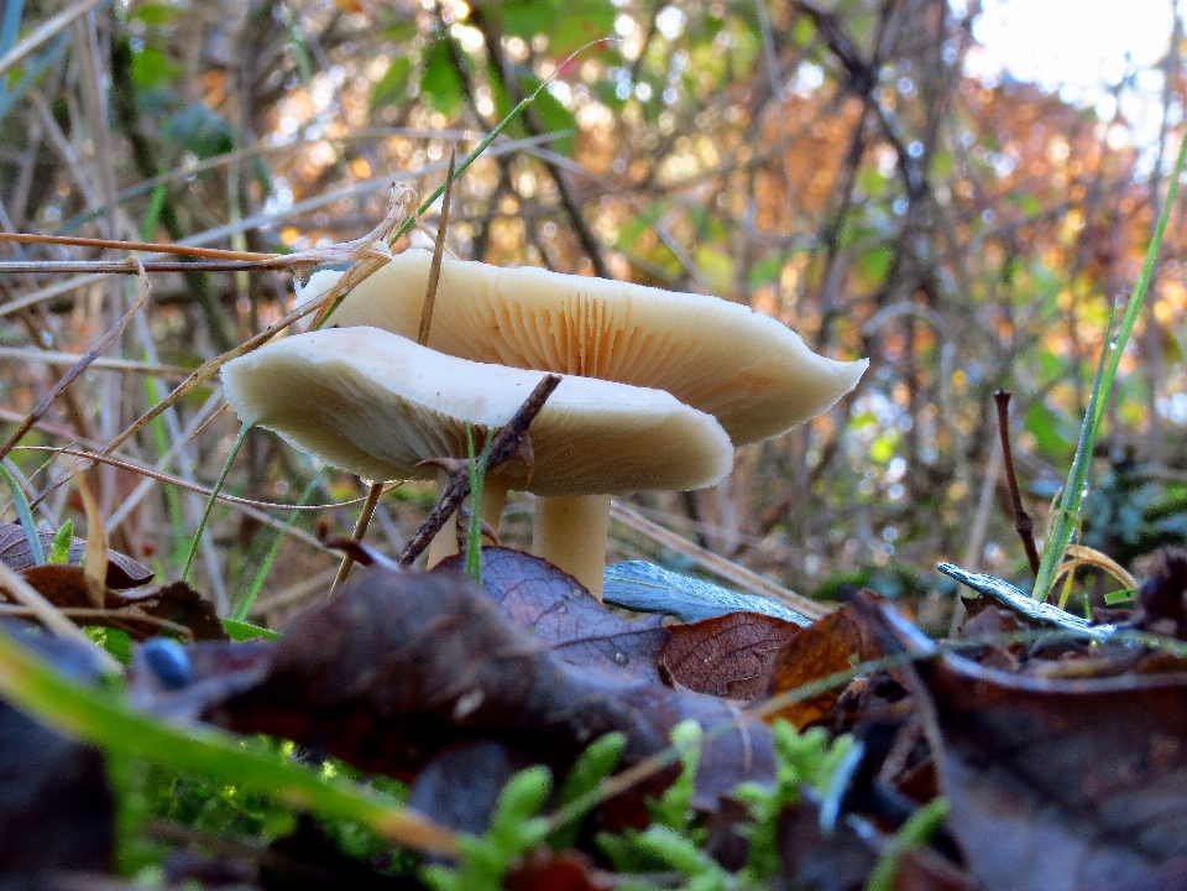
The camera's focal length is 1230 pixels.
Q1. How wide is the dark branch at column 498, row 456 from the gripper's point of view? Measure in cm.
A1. ~0.3 centimeters

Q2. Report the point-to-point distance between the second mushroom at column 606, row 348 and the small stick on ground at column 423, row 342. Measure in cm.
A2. ~2.6 centimeters

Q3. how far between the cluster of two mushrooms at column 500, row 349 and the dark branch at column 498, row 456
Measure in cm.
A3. ~3.2 centimeters

